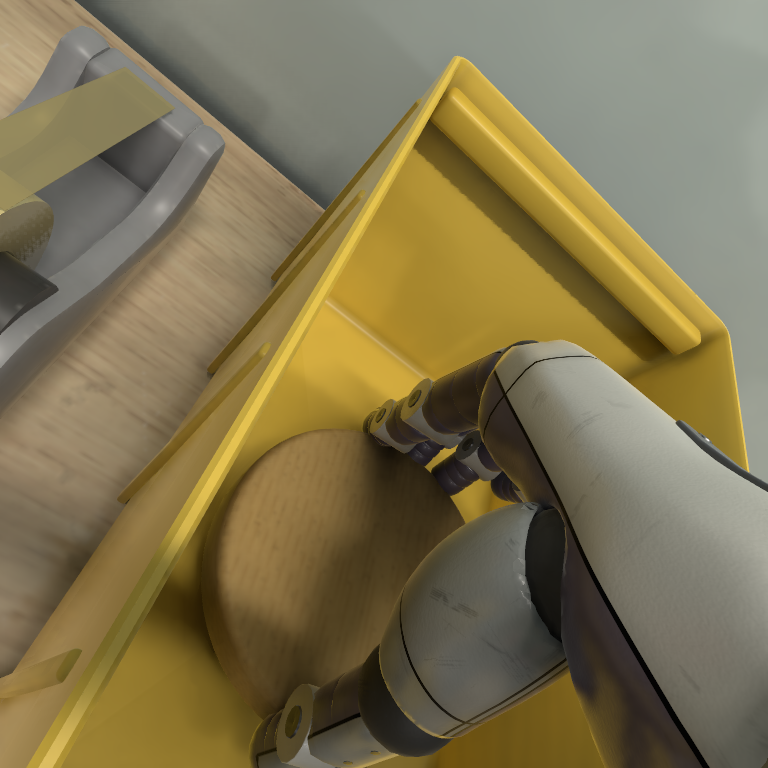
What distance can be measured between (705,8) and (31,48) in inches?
10.47

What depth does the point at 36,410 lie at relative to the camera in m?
0.19

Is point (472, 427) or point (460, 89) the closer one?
point (472, 427)

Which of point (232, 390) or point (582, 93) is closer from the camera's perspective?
point (232, 390)

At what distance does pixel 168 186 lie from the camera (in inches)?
8.06

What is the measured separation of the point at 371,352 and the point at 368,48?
0.443ft

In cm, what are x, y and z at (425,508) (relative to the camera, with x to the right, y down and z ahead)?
(1.5, 4.5, 21.2)

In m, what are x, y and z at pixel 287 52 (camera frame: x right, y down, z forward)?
(-0.044, -0.153, 0.268)

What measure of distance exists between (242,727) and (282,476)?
0.08 metres

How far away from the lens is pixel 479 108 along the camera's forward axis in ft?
0.65

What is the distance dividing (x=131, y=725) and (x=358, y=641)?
2.65 inches

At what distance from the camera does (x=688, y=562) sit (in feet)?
0.24

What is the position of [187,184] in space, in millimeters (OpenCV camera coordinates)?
(-69, -70, 206)

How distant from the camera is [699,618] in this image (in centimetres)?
6.8

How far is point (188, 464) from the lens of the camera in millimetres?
104

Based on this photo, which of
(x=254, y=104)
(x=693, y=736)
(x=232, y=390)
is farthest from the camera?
(x=254, y=104)

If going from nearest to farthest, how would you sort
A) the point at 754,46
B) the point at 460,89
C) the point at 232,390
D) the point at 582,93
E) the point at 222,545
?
the point at 232,390 < the point at 222,545 < the point at 460,89 < the point at 754,46 < the point at 582,93

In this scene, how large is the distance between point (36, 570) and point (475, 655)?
13.8 centimetres

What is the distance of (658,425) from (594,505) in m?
0.02

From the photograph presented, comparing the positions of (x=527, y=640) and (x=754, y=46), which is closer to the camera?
(x=527, y=640)

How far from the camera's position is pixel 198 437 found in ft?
0.39

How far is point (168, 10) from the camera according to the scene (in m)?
0.27

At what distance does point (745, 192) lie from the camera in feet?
0.83
